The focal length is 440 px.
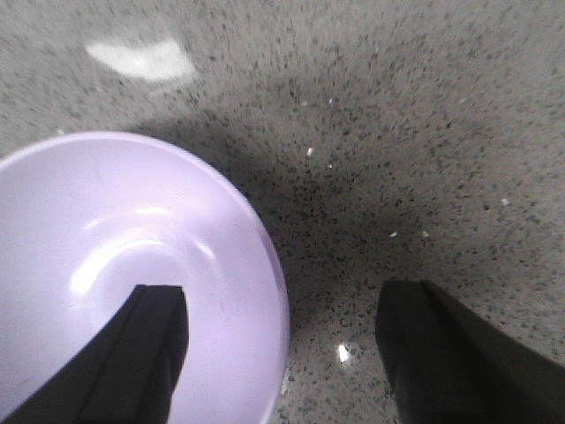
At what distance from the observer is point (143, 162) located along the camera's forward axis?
0.169 metres

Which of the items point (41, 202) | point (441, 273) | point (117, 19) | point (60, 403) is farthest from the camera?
point (117, 19)

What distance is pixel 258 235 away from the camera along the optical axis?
151 millimetres

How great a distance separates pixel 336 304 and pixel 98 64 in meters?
0.163

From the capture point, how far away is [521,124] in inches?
8.02

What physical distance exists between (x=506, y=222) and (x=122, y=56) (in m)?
0.198

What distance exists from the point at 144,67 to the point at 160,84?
1.2cm

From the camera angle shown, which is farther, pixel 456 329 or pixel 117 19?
pixel 117 19

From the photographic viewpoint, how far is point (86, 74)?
0.217 m

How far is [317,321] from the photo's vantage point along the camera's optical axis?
7.84 inches

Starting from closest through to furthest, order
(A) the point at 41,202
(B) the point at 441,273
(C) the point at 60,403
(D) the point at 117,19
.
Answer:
(C) the point at 60,403 → (A) the point at 41,202 → (B) the point at 441,273 → (D) the point at 117,19

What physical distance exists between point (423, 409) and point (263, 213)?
0.449 feet

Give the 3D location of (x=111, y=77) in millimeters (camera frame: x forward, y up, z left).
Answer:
(216, 59, 84)

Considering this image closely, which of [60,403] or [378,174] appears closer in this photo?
[60,403]

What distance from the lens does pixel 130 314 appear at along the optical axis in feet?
0.306

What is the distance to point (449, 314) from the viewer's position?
3.61 inches

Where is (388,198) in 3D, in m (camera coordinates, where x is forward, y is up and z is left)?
(0.203, 0.000, -0.049)

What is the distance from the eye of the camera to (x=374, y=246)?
0.661ft

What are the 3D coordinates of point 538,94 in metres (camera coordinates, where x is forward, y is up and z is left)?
(0.205, 0.048, -0.118)

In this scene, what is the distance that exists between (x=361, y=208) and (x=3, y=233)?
14.8 centimetres

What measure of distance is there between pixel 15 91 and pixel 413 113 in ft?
0.637

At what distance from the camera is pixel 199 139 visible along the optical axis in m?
0.211

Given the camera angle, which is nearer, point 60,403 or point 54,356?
point 60,403
